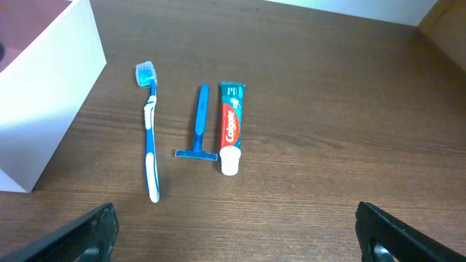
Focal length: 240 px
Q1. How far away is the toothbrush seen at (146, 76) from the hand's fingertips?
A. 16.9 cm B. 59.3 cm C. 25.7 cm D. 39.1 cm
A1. C

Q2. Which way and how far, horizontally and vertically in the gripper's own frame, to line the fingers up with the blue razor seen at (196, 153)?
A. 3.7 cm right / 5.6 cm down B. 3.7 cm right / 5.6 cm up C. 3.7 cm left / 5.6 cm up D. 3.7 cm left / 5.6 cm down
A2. D

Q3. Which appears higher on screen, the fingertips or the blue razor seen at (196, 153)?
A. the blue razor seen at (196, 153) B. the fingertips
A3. A

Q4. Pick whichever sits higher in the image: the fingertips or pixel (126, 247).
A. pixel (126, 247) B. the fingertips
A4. B

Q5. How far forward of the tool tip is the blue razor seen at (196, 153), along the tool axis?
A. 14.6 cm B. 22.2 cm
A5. A

